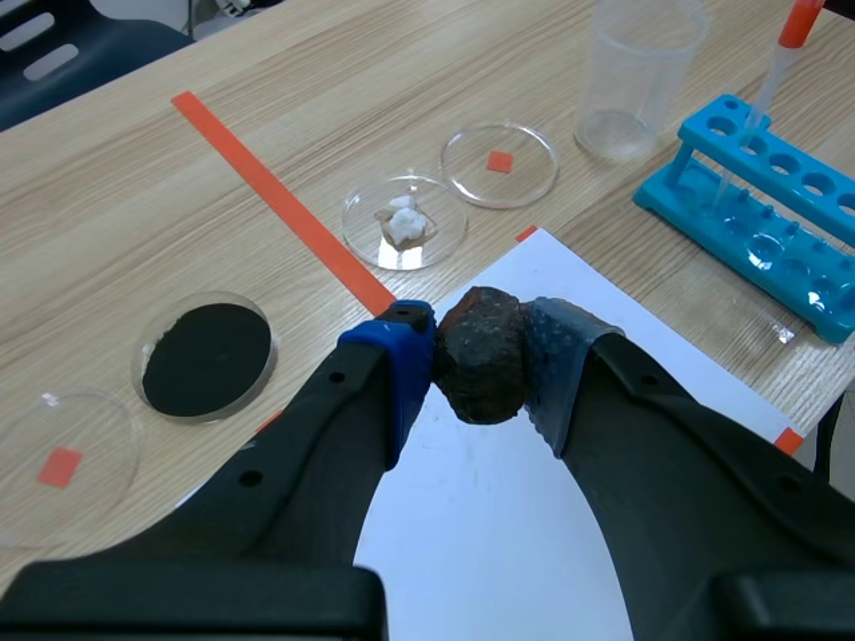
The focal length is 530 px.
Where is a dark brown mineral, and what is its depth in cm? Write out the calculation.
Position in the image: (478, 353)
Edges: (434, 355), (524, 355)
Apparent size = 524 - 434 = 90 px
Actual size ≈ 2.2 cm
Distance from the camera = focal length · actual size / apparent size = 530 · 2.2 / 90 = 13.0 cm
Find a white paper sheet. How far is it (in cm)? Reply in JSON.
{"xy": [482, 540], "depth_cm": 28.0}
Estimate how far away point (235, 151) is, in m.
0.433
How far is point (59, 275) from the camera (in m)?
0.372
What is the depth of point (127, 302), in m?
0.359
